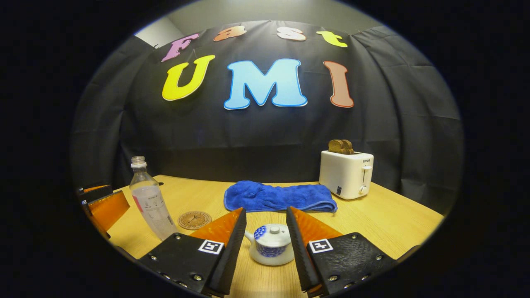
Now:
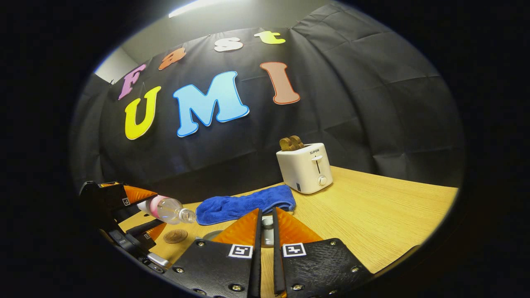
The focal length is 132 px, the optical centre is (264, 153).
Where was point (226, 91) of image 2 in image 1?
[286, 77]
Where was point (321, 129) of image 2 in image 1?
[364, 141]
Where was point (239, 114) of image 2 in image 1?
[296, 102]
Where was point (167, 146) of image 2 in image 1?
[208, 115]
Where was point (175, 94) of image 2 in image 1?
[230, 66]
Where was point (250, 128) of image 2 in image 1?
[302, 120]
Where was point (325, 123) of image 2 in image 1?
[369, 135]
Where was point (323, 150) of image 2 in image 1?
[371, 162]
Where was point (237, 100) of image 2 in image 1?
[297, 89]
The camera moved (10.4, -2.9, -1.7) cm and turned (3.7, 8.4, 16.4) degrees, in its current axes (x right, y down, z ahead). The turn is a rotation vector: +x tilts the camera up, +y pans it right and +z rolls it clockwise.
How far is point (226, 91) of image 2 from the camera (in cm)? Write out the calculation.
Match in image 1: (286, 77)
Lens distortion: too large to triangulate
Estimated depth ≈ 58.7 cm
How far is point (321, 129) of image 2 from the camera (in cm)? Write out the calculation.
Match in image 1: (364, 141)
Lens distortion: too large to triangulate
Estimated depth ≈ 66.2 cm
